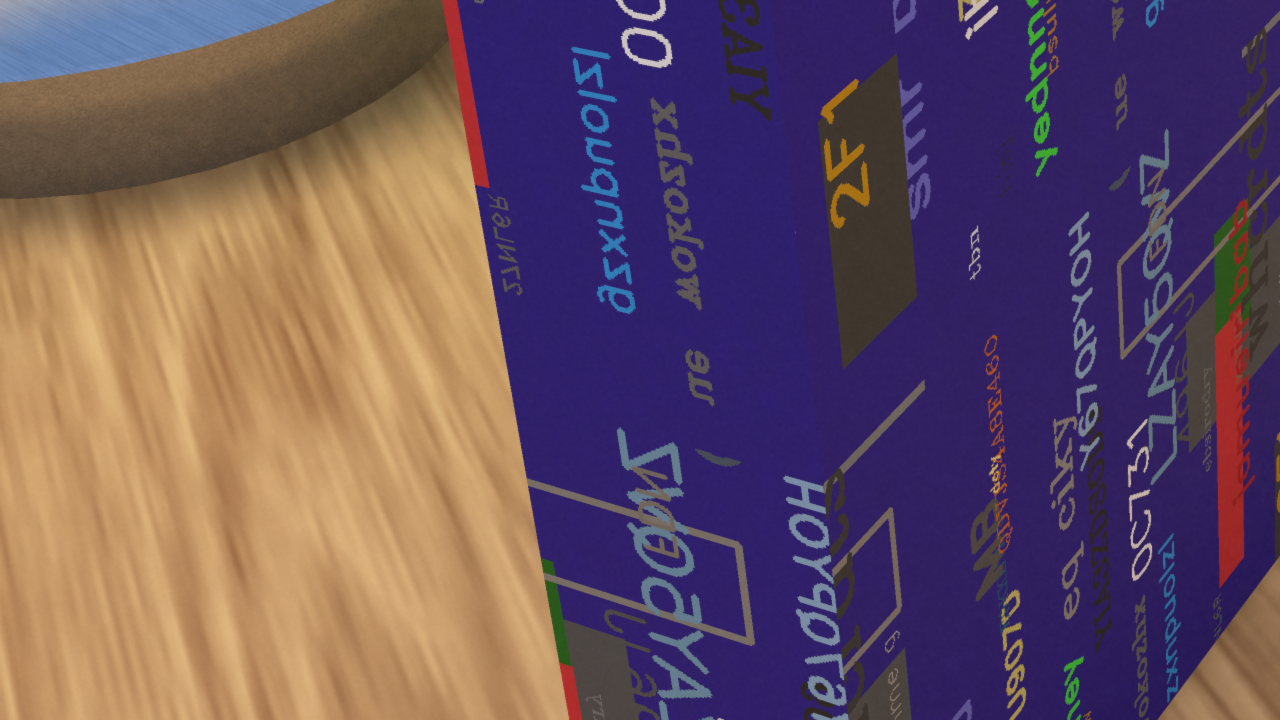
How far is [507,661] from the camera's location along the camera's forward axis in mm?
552

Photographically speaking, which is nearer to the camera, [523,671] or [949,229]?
[949,229]

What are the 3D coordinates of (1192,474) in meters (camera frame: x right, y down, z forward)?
(0.096, 0.020, 0.501)

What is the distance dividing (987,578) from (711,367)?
7.4 centimetres

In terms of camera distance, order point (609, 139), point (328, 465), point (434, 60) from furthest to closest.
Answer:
point (434, 60), point (328, 465), point (609, 139)

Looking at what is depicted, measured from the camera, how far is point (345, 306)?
2.201 ft

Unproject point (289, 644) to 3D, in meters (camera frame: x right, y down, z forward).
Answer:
(-0.069, 0.056, 0.565)

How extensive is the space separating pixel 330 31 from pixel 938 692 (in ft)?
1.094

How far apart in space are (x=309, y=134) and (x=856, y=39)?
1.291 feet

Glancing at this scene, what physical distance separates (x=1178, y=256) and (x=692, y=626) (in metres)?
0.112

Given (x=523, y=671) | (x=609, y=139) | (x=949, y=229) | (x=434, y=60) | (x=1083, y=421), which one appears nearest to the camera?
(x=609, y=139)

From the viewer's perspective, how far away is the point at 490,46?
38.1cm

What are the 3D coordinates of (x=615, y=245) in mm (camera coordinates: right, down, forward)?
(-3, -15, 387)

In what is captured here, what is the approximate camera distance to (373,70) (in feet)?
2.442

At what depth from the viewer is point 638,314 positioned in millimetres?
392

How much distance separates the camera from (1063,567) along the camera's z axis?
1.519 feet

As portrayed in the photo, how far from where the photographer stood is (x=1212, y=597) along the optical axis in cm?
52.3

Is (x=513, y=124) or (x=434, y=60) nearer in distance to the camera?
(x=513, y=124)

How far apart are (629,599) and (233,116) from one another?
1.075ft

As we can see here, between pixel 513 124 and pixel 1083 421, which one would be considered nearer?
pixel 513 124

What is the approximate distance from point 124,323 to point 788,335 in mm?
330

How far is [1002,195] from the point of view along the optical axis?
41.5 centimetres

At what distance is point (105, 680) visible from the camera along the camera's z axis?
562 mm
